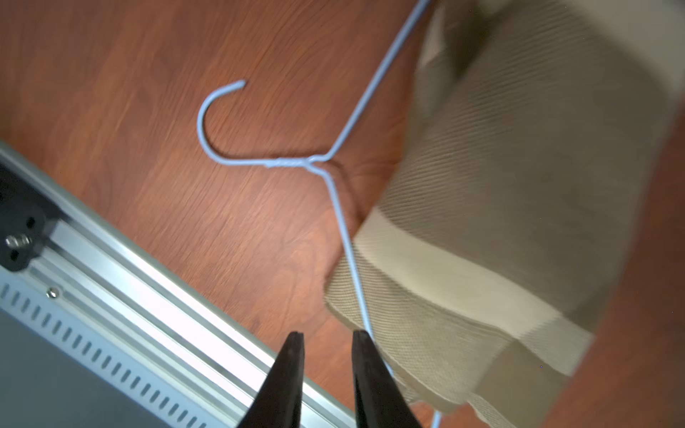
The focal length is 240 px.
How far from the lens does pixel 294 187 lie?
195 mm

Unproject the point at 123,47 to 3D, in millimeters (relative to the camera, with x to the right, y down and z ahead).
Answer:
(-155, -114, 181)

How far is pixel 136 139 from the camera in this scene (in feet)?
0.632

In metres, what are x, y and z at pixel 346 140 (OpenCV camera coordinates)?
(0.013, -0.051, 0.187)

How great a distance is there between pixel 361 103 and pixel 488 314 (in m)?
0.165

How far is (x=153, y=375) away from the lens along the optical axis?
230 mm

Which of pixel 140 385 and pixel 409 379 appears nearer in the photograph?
pixel 409 379

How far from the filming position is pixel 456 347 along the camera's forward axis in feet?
0.551

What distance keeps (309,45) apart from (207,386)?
0.968 feet

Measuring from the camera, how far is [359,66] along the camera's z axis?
177 mm

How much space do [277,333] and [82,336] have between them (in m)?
0.183

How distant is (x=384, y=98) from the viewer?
181 mm

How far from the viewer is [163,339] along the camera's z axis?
0.735 feet

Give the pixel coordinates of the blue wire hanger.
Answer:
(296, 163)

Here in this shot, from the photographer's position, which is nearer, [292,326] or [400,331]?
[400,331]

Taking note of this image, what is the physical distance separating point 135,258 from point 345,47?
0.784 ft

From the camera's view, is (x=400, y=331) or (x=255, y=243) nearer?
(x=400, y=331)

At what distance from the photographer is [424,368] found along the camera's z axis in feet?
0.568
